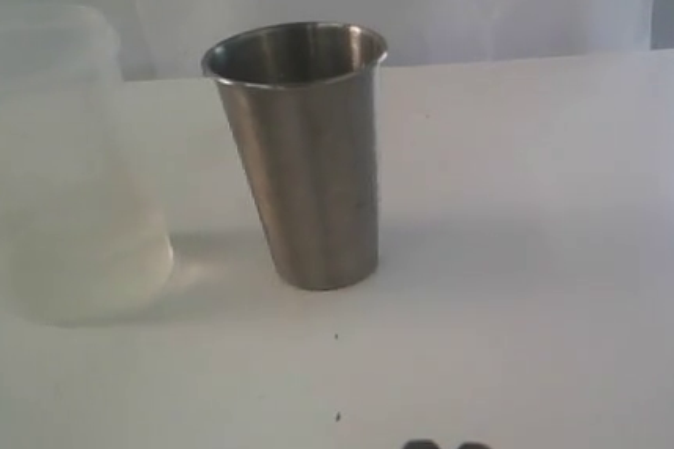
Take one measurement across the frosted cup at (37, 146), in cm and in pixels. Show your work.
Real span ≈ 15.5 cm
Endpoints: (2, 11), (82, 319)
Span in pixels = √((82 − 2)² + (319 − 11)²) = 318 px
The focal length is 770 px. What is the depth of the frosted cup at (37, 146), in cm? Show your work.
Depth = focal length × real span / span in pixels = 770 × 15.5 / 318 = 37.5 cm
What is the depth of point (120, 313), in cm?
42.4
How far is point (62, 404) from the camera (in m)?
0.367
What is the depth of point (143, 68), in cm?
73.5
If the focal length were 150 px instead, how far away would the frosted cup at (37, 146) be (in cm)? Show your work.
Depth = focal length × real span / span in pixels = 150 × 15.5 / 318 = 7.3 cm
